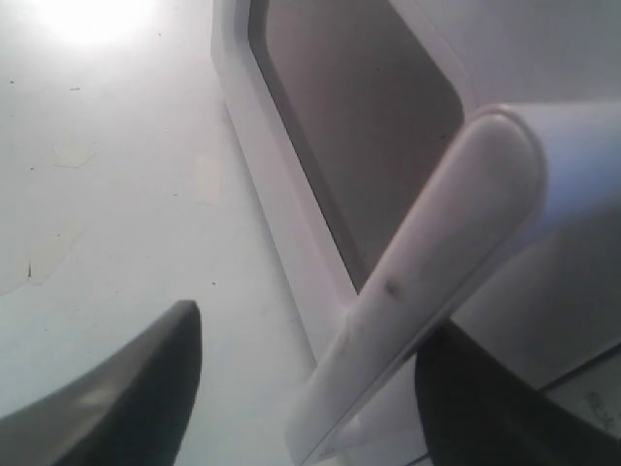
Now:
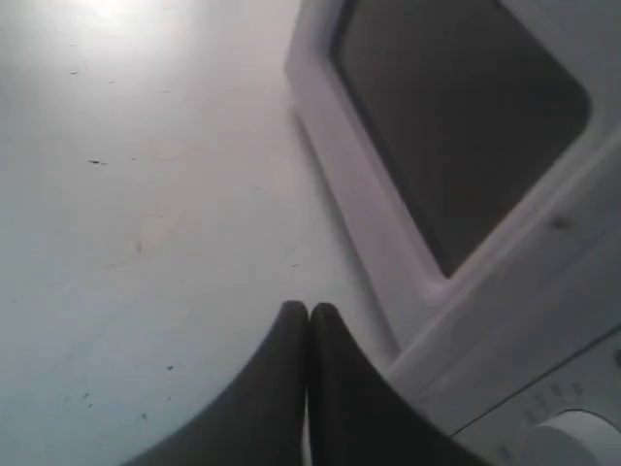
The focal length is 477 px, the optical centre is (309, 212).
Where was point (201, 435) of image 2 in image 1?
on the gripper
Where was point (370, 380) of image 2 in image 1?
on the gripper
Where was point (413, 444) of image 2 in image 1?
on the gripper
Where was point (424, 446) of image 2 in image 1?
on the gripper
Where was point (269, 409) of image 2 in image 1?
on the gripper
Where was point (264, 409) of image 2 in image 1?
on the gripper
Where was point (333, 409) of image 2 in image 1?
on the gripper
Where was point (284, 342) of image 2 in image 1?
on the gripper
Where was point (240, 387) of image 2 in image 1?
on the gripper
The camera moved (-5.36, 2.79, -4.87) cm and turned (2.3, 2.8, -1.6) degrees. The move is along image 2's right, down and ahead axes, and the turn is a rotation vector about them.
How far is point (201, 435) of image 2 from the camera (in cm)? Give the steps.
Same point in image 1: it moves with the camera, so can't triangulate
Depth: about 6.3 cm
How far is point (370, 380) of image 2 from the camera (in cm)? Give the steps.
Same point in image 1: it moves with the camera, so can't triangulate
Depth: about 8.3 cm
